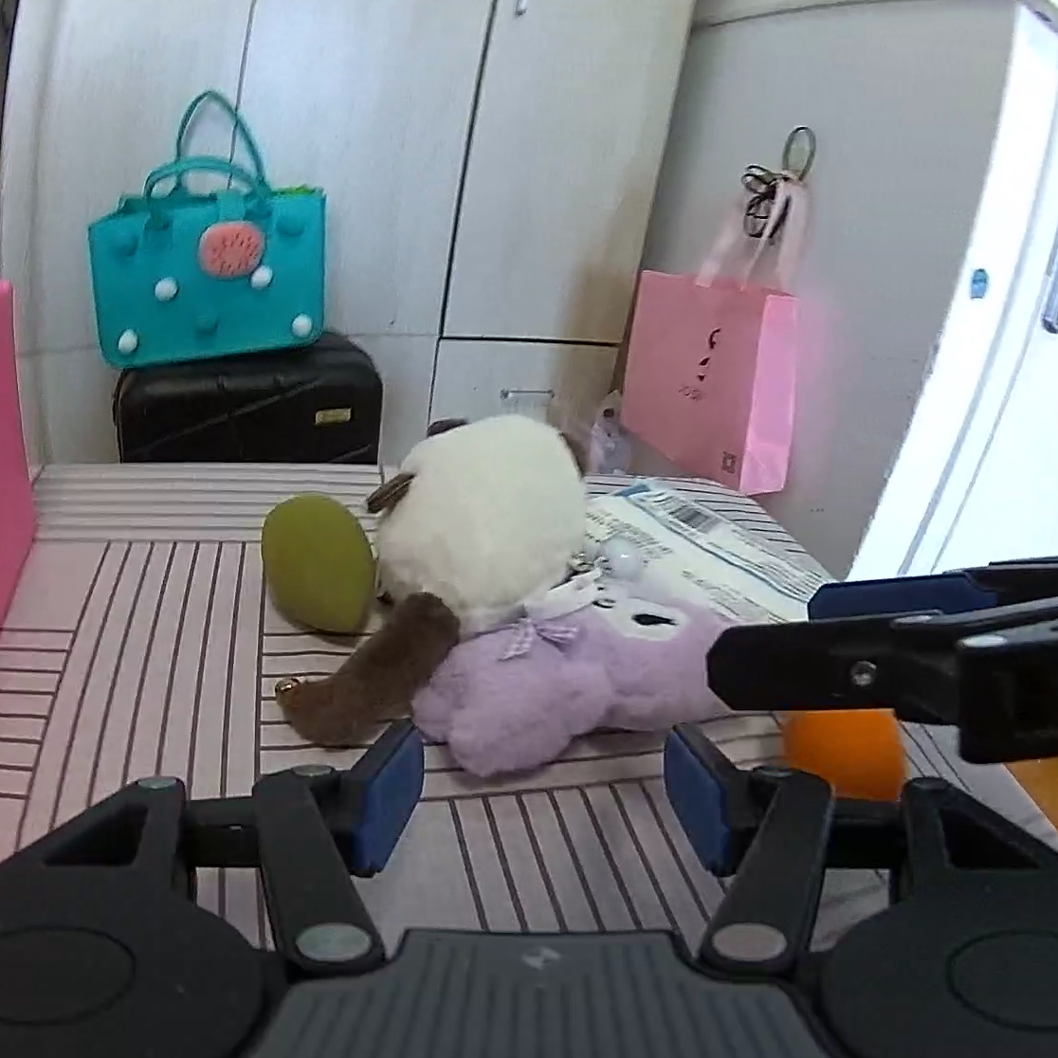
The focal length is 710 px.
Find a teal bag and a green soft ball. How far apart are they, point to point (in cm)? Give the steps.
Teal bag: pixel (192, 277), depth ~ 72.6 cm
Green soft ball: pixel (319, 559), depth ~ 23.5 cm
Difference in the image plane ~ 48.9 cm
Depth difference = 72.6 - 23.5 = 49.1 cm
Straight-line distance = sqrt(difference in the image plane**2 + depth difference**2) = sqrt(48.9**2 + 49.1**2) = 69.3 cm
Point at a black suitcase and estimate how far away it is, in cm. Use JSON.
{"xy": [298, 406], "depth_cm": 84.0}
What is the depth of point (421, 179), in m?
0.938
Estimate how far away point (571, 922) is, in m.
0.169
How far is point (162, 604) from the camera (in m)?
0.239
